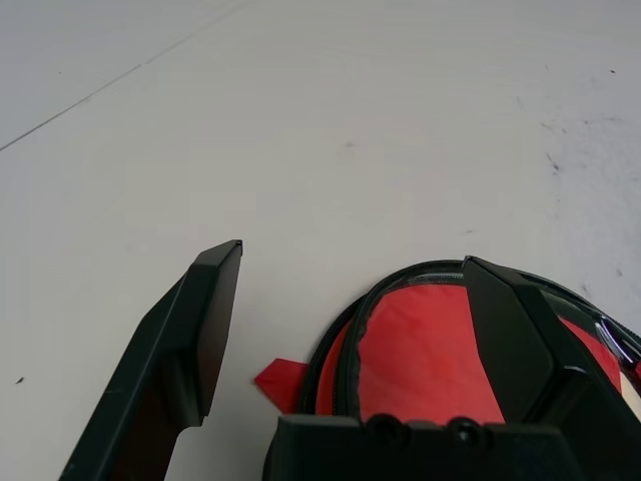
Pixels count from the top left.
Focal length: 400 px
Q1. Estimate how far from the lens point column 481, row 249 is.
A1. I'd estimate 241 millimetres.

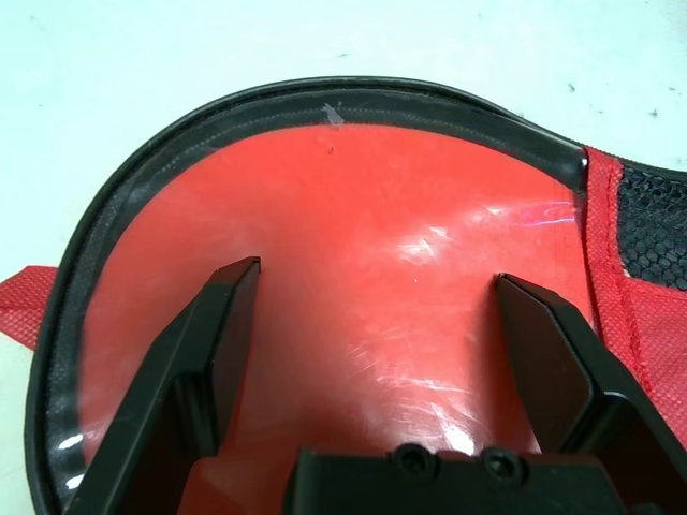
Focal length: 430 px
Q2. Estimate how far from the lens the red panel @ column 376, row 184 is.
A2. I'd estimate 147 millimetres.

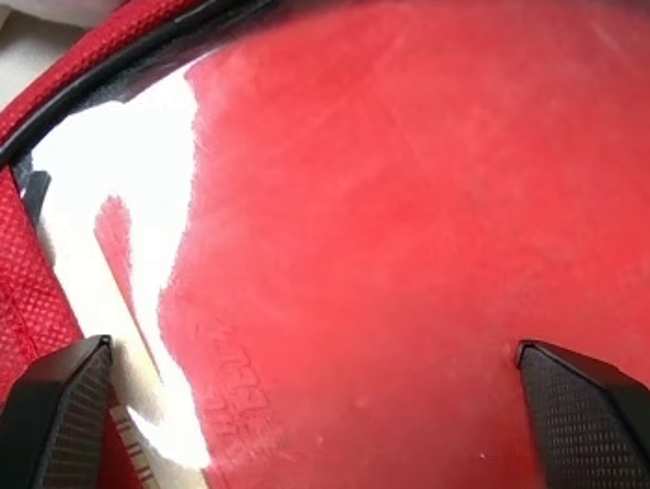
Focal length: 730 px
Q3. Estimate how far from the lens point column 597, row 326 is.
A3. I'd estimate 150 millimetres.

